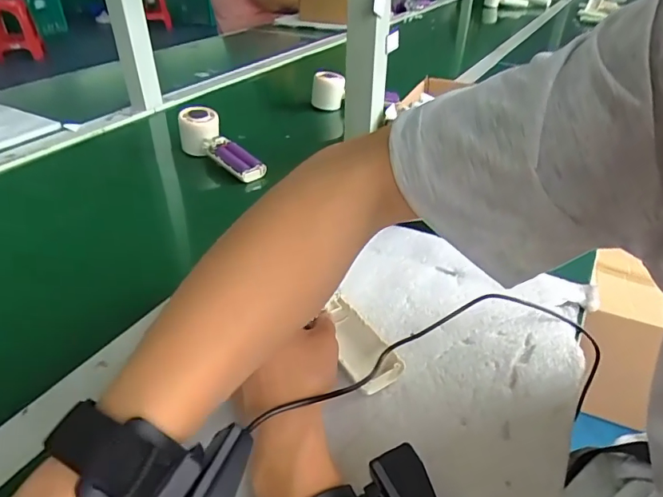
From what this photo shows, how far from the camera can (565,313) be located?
42.4 cm

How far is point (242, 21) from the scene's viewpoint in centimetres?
191.7

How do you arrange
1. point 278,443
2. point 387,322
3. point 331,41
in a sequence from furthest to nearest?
point 331,41, point 387,322, point 278,443

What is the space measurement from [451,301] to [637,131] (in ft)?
0.754

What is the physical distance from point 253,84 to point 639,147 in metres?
0.959

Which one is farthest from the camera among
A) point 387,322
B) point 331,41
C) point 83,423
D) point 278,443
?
point 331,41

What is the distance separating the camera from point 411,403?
0.341 metres

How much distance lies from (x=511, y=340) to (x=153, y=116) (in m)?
0.720

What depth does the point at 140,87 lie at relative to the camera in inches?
33.53

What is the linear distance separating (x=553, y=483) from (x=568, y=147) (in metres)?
0.205

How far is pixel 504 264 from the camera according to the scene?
1.008 feet

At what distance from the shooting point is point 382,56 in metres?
0.590

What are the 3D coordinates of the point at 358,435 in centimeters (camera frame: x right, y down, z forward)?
(1.8, 12.7, 31.9)

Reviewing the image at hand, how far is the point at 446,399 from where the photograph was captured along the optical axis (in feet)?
1.117

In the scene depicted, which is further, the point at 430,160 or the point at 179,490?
the point at 430,160

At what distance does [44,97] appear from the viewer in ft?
3.581

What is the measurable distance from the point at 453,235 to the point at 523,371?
14.6cm

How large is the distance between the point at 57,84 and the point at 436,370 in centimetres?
108.5

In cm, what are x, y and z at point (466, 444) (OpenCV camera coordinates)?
(9.0, 13.1, 31.3)

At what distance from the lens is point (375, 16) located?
0.543 meters

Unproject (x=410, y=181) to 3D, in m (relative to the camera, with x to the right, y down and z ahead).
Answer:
(0.044, -0.037, 0.261)

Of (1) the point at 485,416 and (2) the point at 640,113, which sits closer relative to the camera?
(2) the point at 640,113

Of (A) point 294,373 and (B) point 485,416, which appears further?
(B) point 485,416
